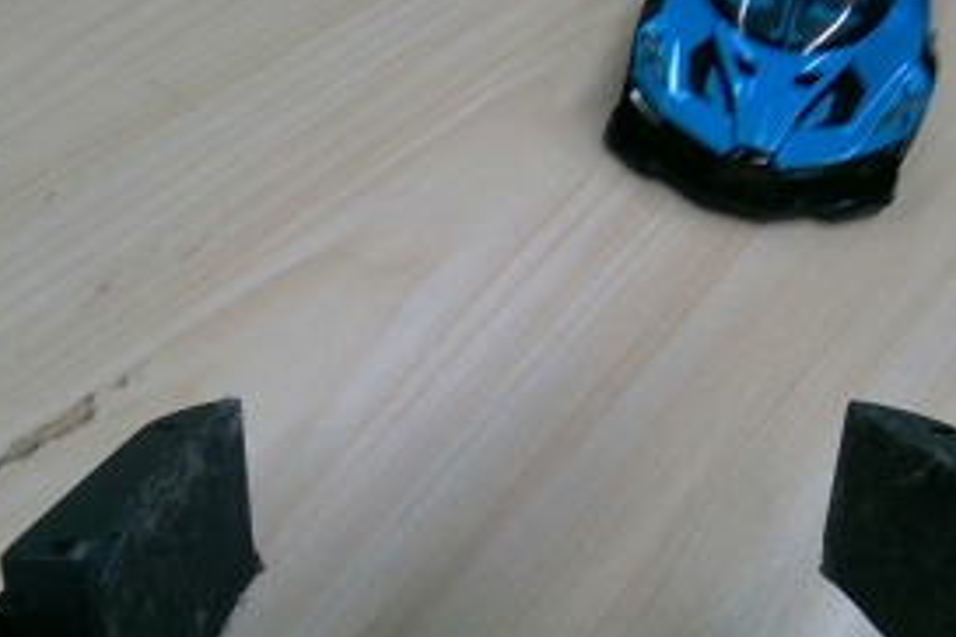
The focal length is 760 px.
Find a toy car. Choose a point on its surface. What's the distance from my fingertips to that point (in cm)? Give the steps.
Where the fingertips would meet: pixel (537, 442), depth ≈ 11.4 cm
Toy car: pixel (768, 113), depth ≈ 16.7 cm
Forward = object depth - fingertip depth = 16.7 - 11.4 = 5.3 cm
Right of the fingertips ≈ 5.6 cm
Down from the fingertips ≈ -6.9 cm
Total distance = √(forward² + right² + down²) = √(5.3² + 5.6² + (-6.9)²) = 10.3 cm
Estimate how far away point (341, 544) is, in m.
0.131
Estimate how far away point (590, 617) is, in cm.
12.5
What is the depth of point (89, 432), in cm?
14.3
